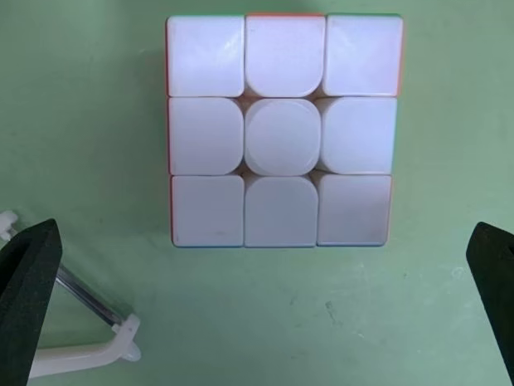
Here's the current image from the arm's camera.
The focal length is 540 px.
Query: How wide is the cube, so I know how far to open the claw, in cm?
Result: 1.9
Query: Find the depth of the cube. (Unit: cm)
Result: 13.4
